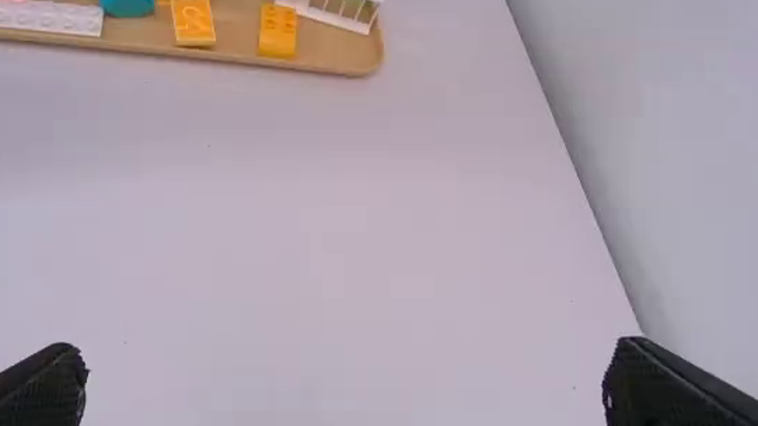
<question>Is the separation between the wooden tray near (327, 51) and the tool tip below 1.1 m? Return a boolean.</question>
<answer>True</answer>
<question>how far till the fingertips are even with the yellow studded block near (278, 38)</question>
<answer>40.8 cm.</answer>
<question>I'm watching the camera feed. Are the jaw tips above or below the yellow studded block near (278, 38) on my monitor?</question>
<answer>Below.</answer>
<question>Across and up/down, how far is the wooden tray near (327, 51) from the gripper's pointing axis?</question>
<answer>2.1 cm to the left and 5.1 cm down.</answer>
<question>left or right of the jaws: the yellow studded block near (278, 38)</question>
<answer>Left.</answer>
